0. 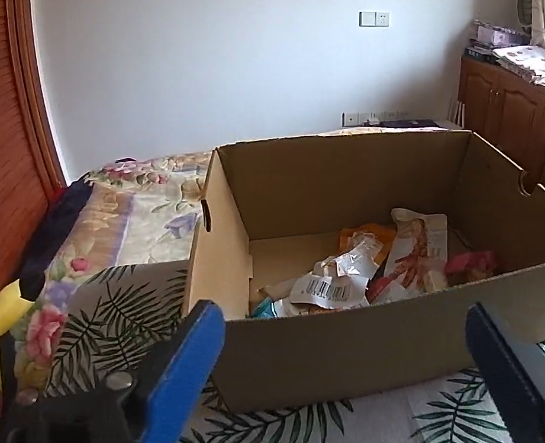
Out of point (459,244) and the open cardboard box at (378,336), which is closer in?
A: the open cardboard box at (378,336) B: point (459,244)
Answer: A
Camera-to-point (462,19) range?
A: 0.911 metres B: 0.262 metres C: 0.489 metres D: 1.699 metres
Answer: D
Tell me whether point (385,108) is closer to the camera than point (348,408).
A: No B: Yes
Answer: A
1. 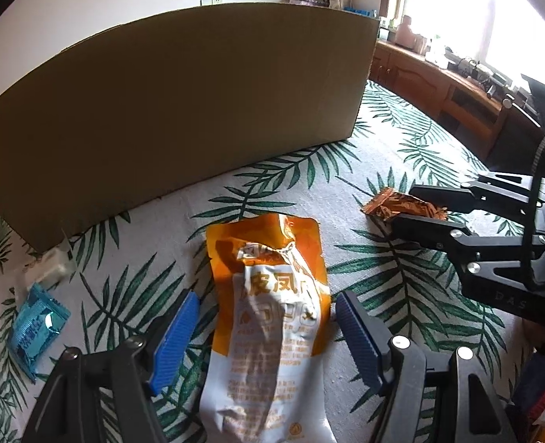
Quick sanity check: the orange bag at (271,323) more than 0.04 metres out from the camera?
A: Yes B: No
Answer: A
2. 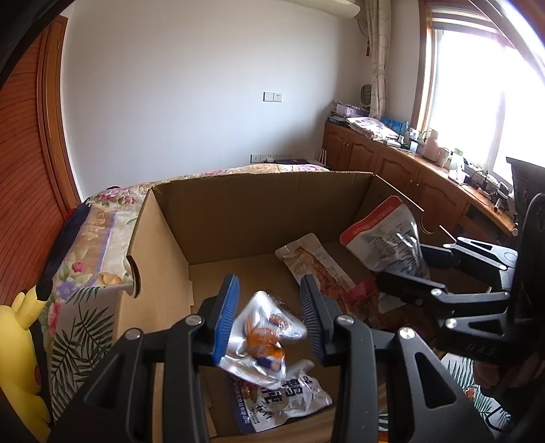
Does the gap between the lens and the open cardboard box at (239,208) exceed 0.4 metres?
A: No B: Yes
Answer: A
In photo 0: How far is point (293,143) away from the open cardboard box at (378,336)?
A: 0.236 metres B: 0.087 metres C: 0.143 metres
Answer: A
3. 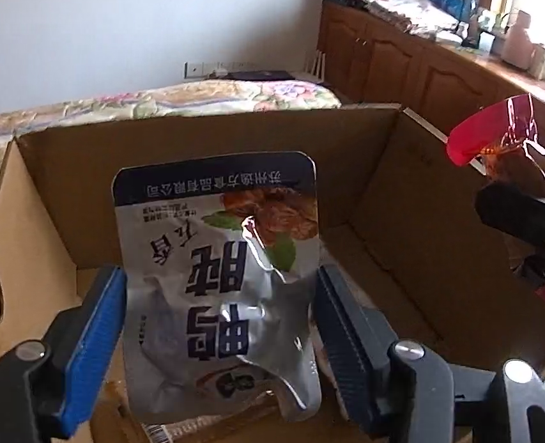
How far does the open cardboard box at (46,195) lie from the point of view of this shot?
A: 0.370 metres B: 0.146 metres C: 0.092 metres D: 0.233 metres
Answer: D
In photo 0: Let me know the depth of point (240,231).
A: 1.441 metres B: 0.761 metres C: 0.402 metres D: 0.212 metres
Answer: C
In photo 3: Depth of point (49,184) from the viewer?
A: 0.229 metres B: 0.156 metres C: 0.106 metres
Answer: A
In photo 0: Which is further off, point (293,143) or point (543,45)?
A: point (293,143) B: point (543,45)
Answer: B
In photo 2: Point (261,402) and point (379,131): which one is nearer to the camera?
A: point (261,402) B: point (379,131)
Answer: A
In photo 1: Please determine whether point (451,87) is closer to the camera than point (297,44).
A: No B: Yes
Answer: A
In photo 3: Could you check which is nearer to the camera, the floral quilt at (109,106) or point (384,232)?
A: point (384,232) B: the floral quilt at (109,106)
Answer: A
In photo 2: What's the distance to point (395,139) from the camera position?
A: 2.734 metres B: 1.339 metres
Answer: B
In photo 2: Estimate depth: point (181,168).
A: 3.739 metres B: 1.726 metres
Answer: B
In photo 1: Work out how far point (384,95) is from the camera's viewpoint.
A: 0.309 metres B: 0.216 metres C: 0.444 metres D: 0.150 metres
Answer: A
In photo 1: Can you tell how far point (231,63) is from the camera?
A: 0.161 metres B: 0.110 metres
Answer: B
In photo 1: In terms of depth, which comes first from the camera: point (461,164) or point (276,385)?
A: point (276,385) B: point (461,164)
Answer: A
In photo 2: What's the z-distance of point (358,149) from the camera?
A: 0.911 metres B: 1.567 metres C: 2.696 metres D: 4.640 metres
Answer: B
